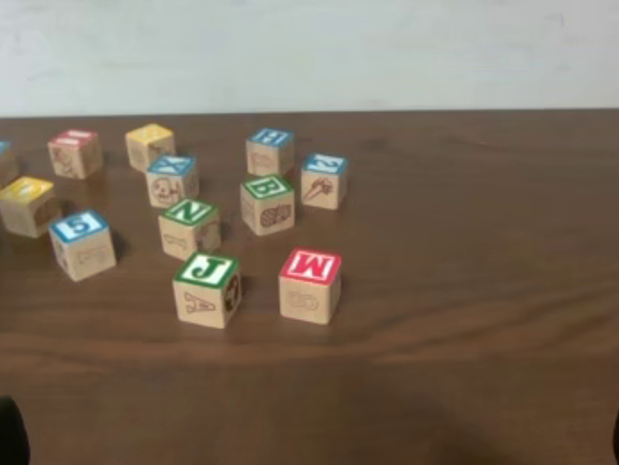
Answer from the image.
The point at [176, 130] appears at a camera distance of 57.0 cm.
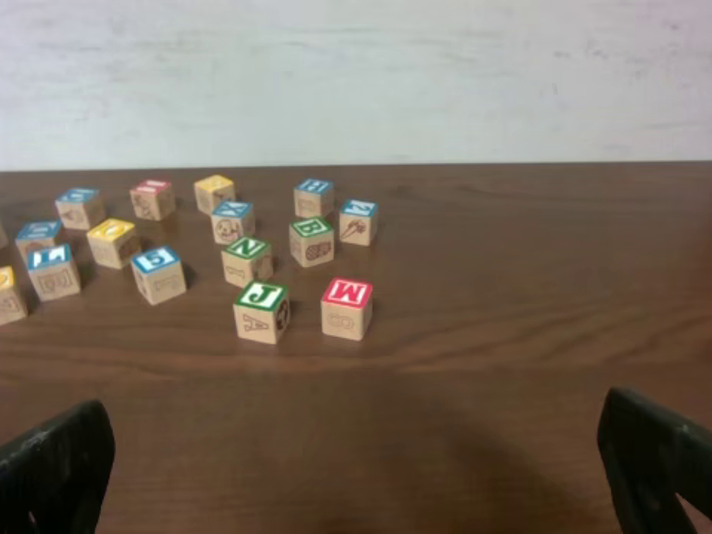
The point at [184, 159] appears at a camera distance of 59.3 cm.
